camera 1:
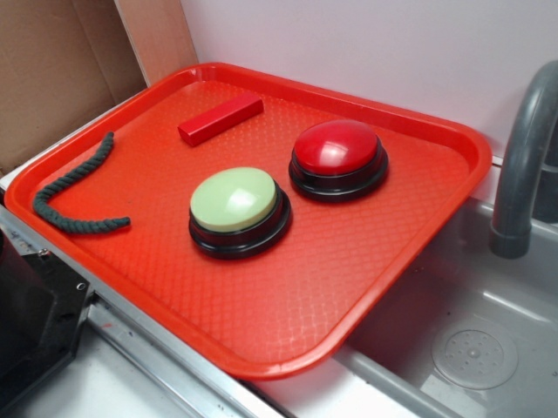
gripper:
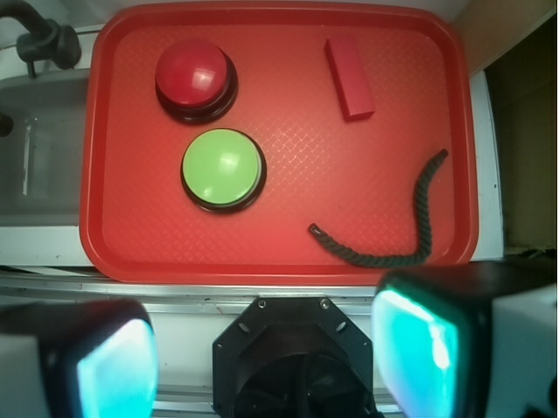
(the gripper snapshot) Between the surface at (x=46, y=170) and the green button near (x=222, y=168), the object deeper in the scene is the surface at (x=46, y=170).
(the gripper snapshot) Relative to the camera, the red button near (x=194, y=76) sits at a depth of 277 millimetres.
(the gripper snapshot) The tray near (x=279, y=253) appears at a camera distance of 299 millimetres.
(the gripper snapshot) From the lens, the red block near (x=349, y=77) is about 297 millimetres away.
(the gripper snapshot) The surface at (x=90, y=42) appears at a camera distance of 326 millimetres.
